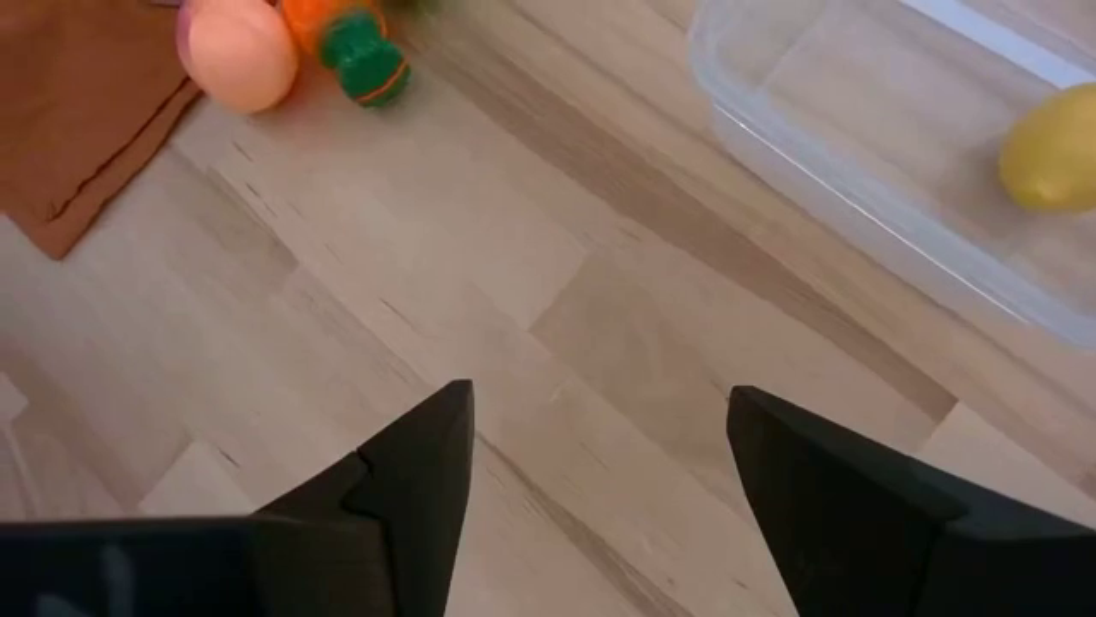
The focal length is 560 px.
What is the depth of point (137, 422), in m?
0.261
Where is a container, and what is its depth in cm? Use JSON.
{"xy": [874, 91], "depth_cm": 24.3}
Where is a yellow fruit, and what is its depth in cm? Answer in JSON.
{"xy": [1048, 155], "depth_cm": 19.9}
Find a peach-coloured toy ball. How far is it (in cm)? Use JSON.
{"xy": [237, 52], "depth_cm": 24.0}
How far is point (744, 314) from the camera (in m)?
0.235
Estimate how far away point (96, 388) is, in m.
0.266
